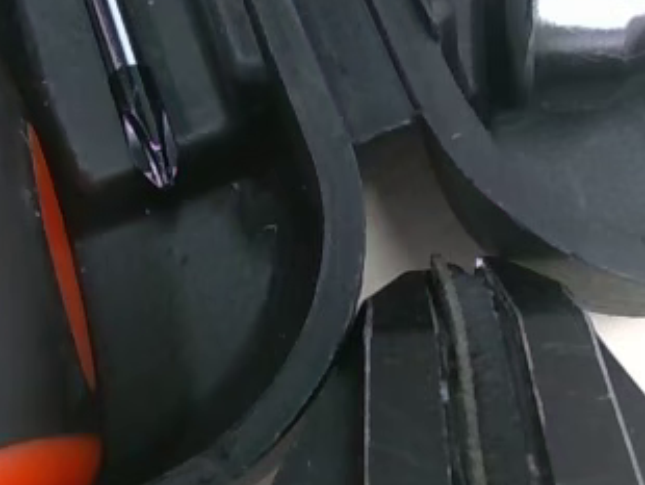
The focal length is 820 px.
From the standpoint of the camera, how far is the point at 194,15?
0.355 ft

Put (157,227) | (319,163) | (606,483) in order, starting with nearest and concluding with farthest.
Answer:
(606,483) → (319,163) → (157,227)

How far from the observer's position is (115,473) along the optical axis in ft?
0.339

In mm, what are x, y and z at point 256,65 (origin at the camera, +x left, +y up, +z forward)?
(8, 21, 100)

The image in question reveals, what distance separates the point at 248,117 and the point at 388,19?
0.022 m

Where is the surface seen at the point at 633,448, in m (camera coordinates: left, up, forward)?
(-0.024, -0.016, 0.063)

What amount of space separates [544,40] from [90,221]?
0.063 metres

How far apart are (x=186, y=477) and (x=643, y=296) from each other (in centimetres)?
5.3

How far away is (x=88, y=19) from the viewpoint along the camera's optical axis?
0.365ft

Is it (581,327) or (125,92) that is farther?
(125,92)

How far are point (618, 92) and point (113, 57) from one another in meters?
0.065

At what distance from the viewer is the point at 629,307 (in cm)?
9.8

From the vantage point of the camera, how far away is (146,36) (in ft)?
0.359

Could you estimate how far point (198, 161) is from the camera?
0.107m

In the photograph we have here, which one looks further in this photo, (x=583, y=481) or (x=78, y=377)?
(x=78, y=377)

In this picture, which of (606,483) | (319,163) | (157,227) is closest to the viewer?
(606,483)

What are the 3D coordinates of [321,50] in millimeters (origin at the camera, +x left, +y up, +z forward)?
(0, 23, 96)

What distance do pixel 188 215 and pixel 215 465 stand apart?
45 mm

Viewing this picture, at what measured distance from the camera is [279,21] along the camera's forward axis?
0.309ft

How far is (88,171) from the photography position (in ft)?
0.346

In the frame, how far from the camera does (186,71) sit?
10.7 centimetres

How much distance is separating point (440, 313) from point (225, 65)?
0.043m

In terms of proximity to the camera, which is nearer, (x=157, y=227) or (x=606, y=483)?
(x=606, y=483)
